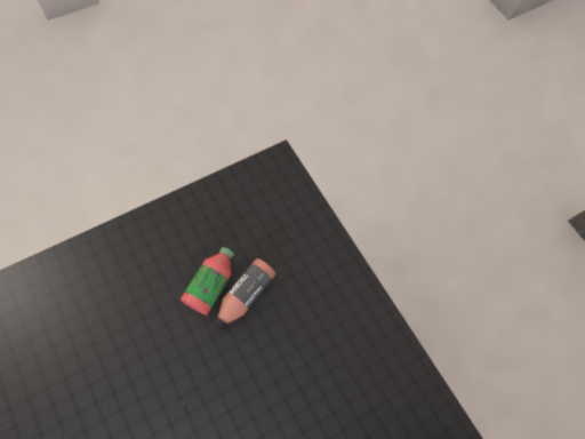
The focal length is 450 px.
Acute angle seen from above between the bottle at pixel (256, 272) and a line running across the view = 53°
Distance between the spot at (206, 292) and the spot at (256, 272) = 11 cm
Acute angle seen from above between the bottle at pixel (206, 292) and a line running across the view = 63°
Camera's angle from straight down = 23°
